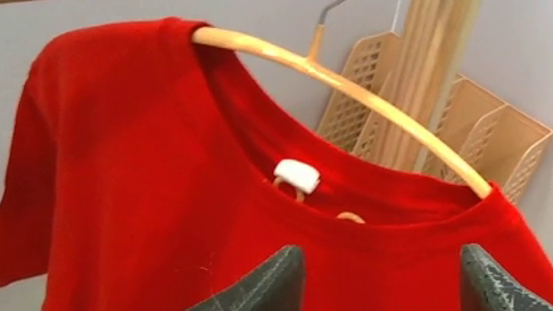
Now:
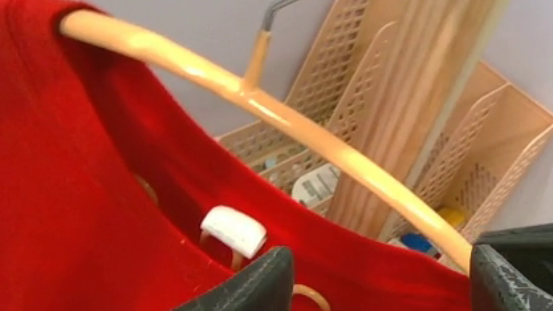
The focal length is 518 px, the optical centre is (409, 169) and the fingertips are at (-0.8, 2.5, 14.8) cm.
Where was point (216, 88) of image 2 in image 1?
[289, 63]
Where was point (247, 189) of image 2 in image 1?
[306, 144]
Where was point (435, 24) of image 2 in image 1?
[429, 33]
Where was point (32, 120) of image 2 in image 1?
[167, 103]
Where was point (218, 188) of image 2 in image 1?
[285, 145]
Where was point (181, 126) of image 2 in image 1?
[260, 102]
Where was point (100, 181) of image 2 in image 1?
[207, 143]
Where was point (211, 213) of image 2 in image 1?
[280, 164]
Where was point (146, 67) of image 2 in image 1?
[240, 63]
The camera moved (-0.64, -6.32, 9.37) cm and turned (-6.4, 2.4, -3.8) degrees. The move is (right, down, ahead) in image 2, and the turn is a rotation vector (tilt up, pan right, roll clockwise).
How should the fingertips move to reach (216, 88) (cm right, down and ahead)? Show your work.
In image 1: (289, 63)
Lens distortion: small
Corrected for the turn = (289, 63) rotated by (6.4, -2.4, 3.8) degrees = (271, -9)
Parallax in y = -9 - 88 = -97 px
Pixels from centre = -9 - 169 = -178 px
Depth = (focal length × move down - pixels from centre × move ahead) / parallax = (518 × (-6.32) - (-178) × 9.37) / (-97) = (-3273.76 - (-1667.86)) / (-97) = -1605.9 / (-97) = 16.6 cm
Right of the camera = (x - centre x) × depth / focal length = (216 - 409) × 16.6 / 518 = -6.2 cm
Down from the camera = (y - centre y) × depth / focal length = (88 - 169) × 16.6 / 518 = -2.6 cm
Offset = (right, down, depth) - fingertips = (-6.2, -2.6, 16.6) - (-0.8, 2.5, 14.8) = (-5.4, -5.1, 1.8) cm
Between the fingers? no
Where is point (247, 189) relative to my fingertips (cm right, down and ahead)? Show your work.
In image 1: (306, 144)
Lens distortion: small
Corrected for the turn = (306, 144) rotated by (6.4, -2.4, 3.8) degrees = (286, 77)
Parallax in y = 77 - 189 = -112 px
Pixels from centre = 77 - 169 = -92 px
Depth = (focal length × move down - pixels from centre × move ahead) / parallax = (518 × (-6.32) - (-92) × 9.37) / (-112) = (-3273.76 - (-862.04)) / (-112) = -2411.72 / (-112) = 21.5 cm
Right of the camera = (x - centre x) × depth / focal length = (247 - 409) × 21.5 / 518 = -6.7 cm
Down from the camera = (y - centre y) × depth / focal length = (189 - 169) × 21.5 / 518 = 0.8 cm
Offset = (right, down, depth) - fingertips = (-6.7, 0.8, 21.5) - (-0.8, 2.5, 14.8) = (-5.9, -1.7, 6.7) cm
Between the fingers? no
